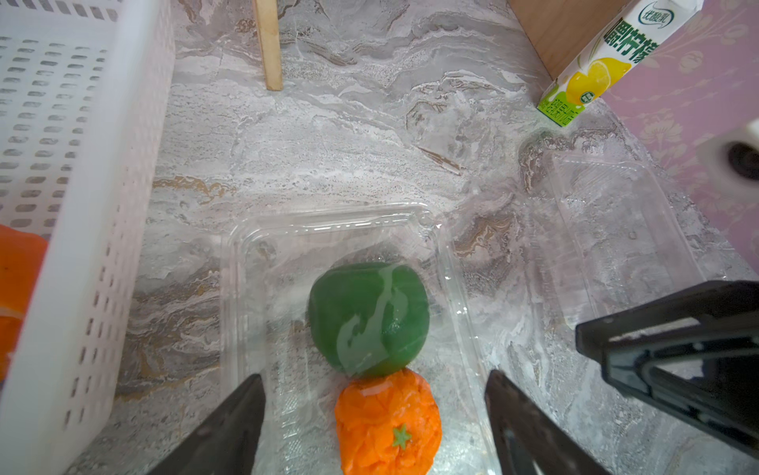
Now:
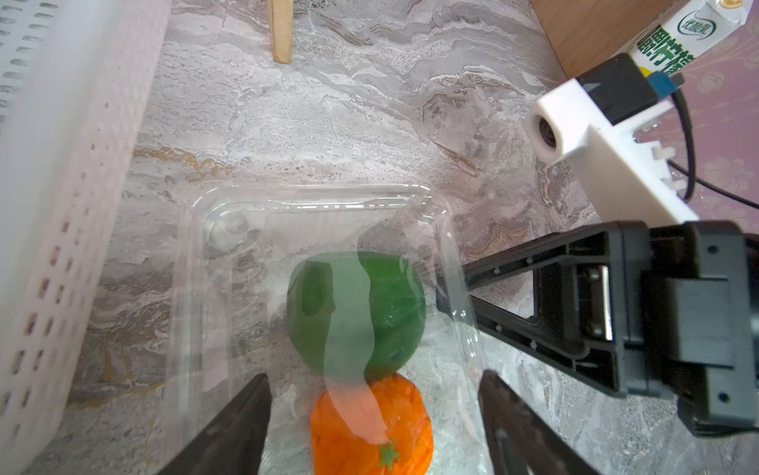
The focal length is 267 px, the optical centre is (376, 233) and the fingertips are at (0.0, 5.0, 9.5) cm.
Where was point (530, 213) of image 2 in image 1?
[514, 204]
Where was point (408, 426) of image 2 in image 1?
[418, 412]
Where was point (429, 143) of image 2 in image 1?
[414, 149]
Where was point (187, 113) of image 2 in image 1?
[195, 145]
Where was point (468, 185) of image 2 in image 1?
[453, 184]
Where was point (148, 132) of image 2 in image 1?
[163, 164]
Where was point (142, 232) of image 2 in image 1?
[164, 251]
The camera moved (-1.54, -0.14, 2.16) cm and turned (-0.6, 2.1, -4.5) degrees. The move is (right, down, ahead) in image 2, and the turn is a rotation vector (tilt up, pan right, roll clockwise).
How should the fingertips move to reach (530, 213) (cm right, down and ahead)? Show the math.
Same point in image 1: (514, 204)
Lens distortion: small
With the camera's turn undone = (514, 204) rotated by (0.6, -2.1, 4.5) degrees = (504, 212)
Disparity in x = 504 − 530 = -26 px
Pixels from centre = 504 − 376 = 128 px
Depth = (focal length × move right − pixels from centre × move ahead) ÷ disparity = (267 × (-1.54) − 128 × 2.16) ÷ (-26) = (-411.18 − 276.48) ÷ (-26) = -687.66 ÷ (-26) = 26.4 cm
Right of the camera = (x − centre x) × depth ÷ focal length = (530 − 376) × 26.4 ÷ 267 = 15.2 cm
Down from the camera = (y − centre y) × depth ÷ focal length = (213 − 233) × 26.4 ÷ 267 = -2.0 cm
Offset = (right, down, depth) − fingertips = (15.2, -2.0, 26.4) − (0.0, 5.0, 9.5) = (15.2, -7.0, 16.9) cm
Between the fingers? no
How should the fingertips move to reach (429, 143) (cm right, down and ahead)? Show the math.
Same point in image 1: (414, 149)
Lens distortion: small, but non-square pixels can throw off triangulation
Estimated depth ≈ 25.1 cm
Right of the camera ≈ 5.0 cm
Down from the camera ≈ -7.9 cm
Offset = (right, down, depth) − fingertips = (5.0, -7.9, 25.1) − (0.0, 5.0, 9.5) = (5.0, -12.9, 15.6) cm
Between the fingers? no
